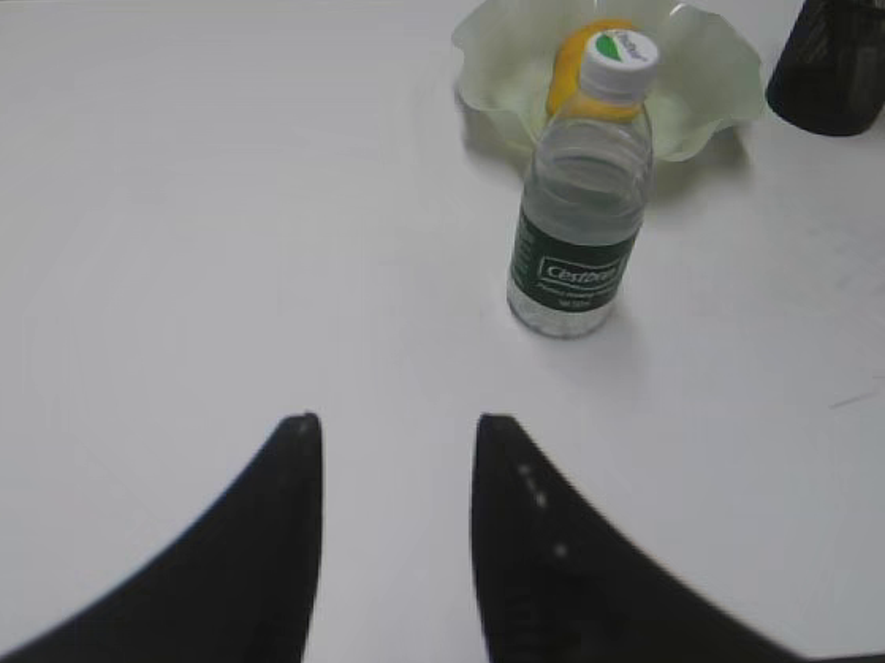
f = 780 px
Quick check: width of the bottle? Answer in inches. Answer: 2.2
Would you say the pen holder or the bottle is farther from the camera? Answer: pen holder
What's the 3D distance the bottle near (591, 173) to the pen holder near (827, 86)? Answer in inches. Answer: 11.8
